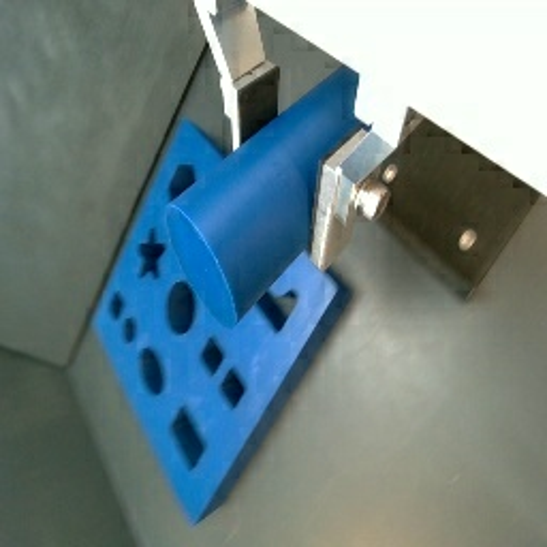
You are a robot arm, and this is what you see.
**Question:** Nearer to camera: the point at 533,364, or the point at 208,357? Use a full sentence.
**Answer:** Out of the point at 533,364 and the point at 208,357, closest to the camera is the point at 533,364.

**Question:** How far would I have to move to get from the point at 317,201 to the point at 456,441 in a straight line (m)? Use a full sentence.
**Answer:** As the crow flies, the point at 317,201 to the point at 456,441 is 0.231 m.

**Question:** What's the as-the-crow-flies distance from the point at 208,357 to the point at 276,349 (m)? Use a full sentence.
**Answer:** Measured in 3D, the distance from the point at 208,357 to the point at 276,349 is 0.083 m.

**Question:** Please tell me the depth of the point at 456,441 as seen from the camera. Give it in m. Use a full sentence.
**Answer:** The z-distance from the camera to the point at 456,441 is 0.266 m.

**Question:** Tell me if the point at 172,443 is farther away than the point at 432,481.
**Answer:** yes

**Question:** Give me the depth of the point at 276,349. Give it in m. Use a full sentence.
**Answer:** The z-distance from the camera to the point at 276,349 is 0.295 m.

**Question:** please estimate depth for the point at 317,201
Give it in m. Use a full sentence.
**Answer:** The distance between the lens and the point at 317,201 is 0.120 m.

**Question:** Roughly how far is the point at 533,364 from the point at 432,481 in the actual scene (m)? Reply in plain English.
**Answer:** Straight-line distance, the point at 533,364 to the point at 432,481: 0.102 m.

